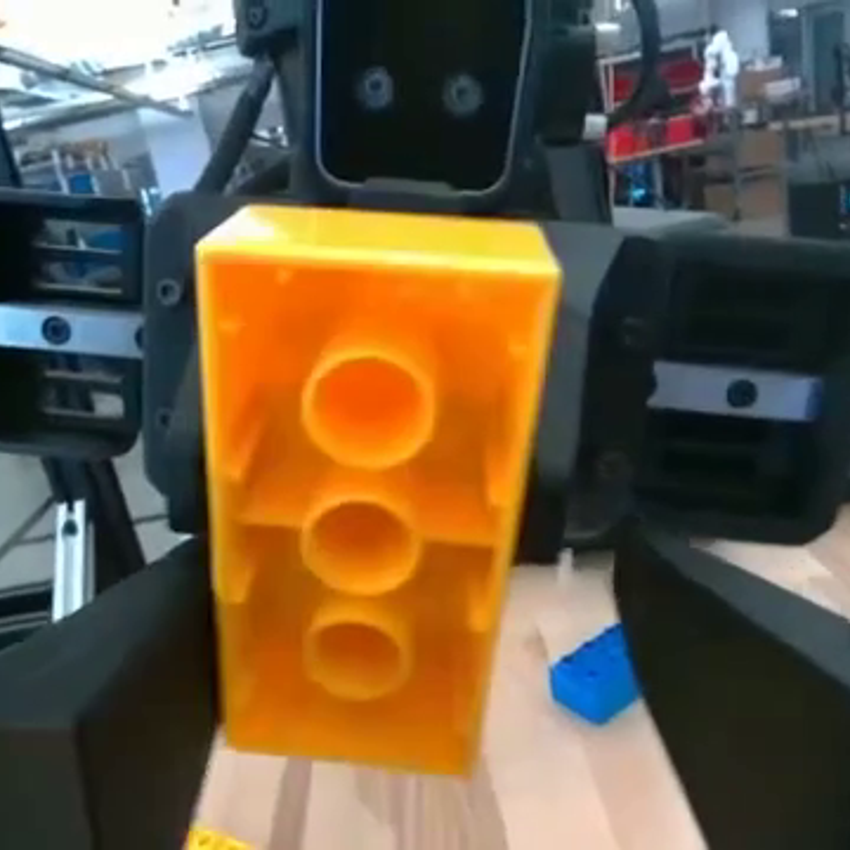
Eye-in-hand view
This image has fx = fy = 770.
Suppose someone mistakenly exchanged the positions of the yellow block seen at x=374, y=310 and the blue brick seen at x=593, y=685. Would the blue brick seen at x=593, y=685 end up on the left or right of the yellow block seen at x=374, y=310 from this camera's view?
left
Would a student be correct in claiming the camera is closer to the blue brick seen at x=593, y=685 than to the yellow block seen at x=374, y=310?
no
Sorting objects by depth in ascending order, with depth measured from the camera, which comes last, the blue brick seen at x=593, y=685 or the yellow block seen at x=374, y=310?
the blue brick
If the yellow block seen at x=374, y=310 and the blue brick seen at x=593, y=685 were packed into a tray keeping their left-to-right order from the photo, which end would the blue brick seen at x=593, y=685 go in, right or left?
right
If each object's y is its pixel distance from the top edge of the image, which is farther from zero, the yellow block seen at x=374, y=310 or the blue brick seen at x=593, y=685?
the blue brick
